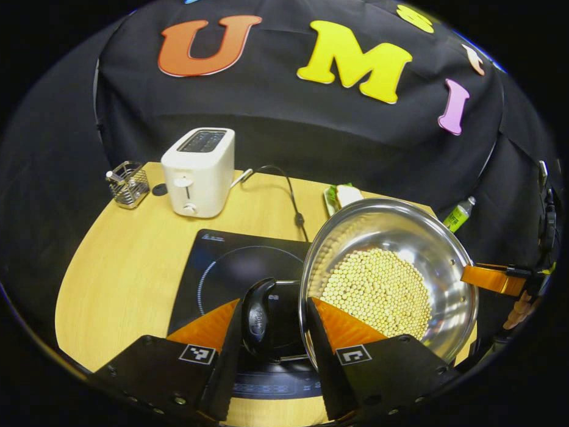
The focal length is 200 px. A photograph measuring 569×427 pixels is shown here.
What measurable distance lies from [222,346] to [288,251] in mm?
288

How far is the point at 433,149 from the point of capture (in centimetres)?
61.4

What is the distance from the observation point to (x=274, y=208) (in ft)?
1.670

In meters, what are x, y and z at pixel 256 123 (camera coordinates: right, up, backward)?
(-0.088, 0.324, -0.555)

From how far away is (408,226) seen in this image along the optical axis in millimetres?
242

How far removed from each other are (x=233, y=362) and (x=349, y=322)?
0.074 meters

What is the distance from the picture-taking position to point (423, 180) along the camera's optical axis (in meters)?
0.739

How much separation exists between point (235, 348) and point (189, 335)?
0.089ft

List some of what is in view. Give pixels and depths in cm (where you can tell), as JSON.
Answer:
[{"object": "cord", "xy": [292, 202]}, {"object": "wire basket", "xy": [128, 184]}, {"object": "black induction cooktop", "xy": [225, 269], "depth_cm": 30.0}, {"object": "steel pot", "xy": [430, 251], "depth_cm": 23.4}, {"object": "white toaster", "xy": [197, 172], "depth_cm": 33.0}]

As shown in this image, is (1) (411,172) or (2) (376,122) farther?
(1) (411,172)

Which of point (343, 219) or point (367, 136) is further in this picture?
point (367, 136)

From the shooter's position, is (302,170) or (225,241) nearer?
(225,241)

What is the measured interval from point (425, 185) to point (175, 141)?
1097 millimetres

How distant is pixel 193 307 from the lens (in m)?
0.236

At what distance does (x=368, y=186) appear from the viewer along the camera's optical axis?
0.762m

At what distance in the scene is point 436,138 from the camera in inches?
22.39

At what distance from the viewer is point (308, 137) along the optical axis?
1.969 ft

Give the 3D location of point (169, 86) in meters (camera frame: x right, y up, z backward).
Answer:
(-0.358, 0.455, -0.404)
